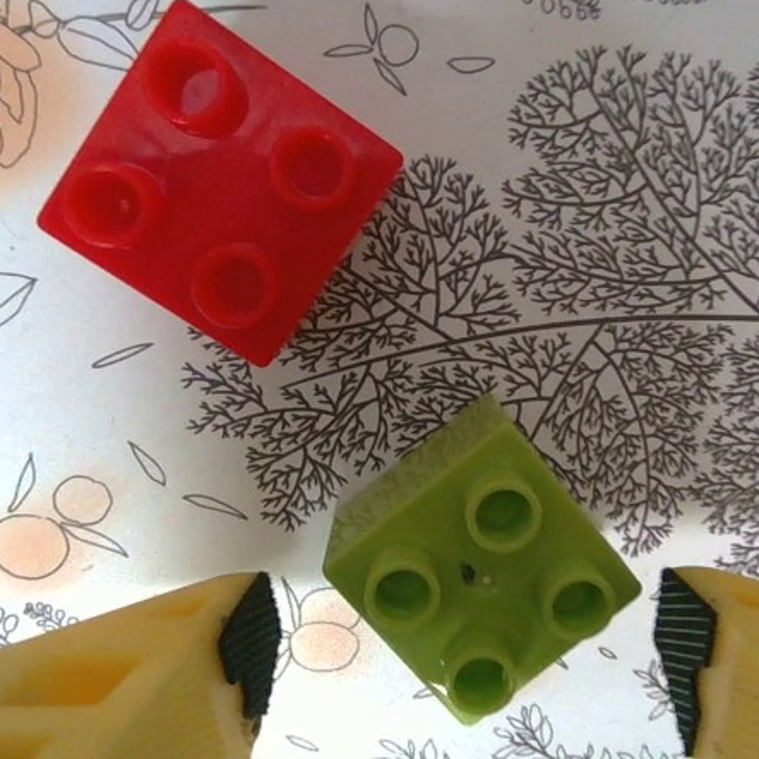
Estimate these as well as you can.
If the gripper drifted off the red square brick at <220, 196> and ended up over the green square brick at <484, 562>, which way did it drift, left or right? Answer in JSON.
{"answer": "right"}
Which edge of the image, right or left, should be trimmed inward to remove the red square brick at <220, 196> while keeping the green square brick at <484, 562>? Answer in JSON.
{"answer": "left"}
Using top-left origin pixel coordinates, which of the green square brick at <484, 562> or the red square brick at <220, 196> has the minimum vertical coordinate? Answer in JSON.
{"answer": "the red square brick"}
